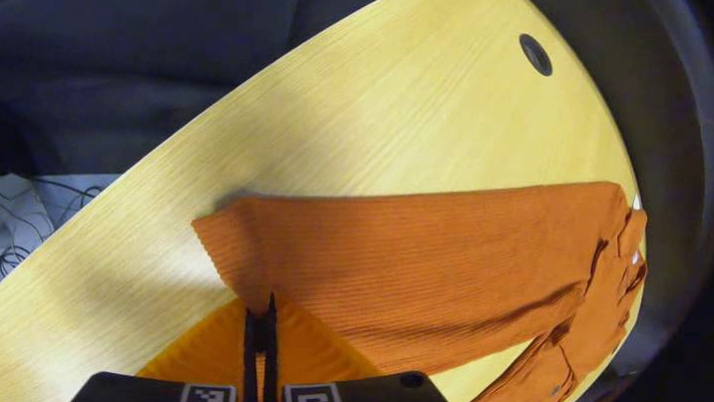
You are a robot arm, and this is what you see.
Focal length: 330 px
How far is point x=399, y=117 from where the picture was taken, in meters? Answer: Roughly 0.156 meters
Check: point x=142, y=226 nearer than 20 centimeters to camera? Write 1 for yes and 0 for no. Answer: 1
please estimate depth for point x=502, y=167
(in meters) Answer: Roughly 0.188 meters
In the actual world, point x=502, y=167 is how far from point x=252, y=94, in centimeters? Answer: Roughly 15.4 centimeters
